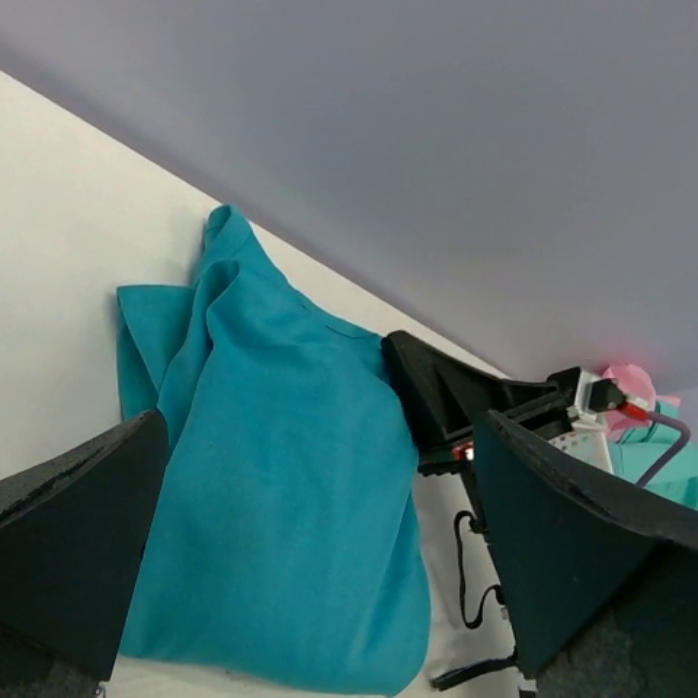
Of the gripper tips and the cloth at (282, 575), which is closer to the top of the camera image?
The gripper tips.
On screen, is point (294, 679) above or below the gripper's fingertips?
Below.
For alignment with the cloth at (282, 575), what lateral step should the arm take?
0.019 meters to the left.
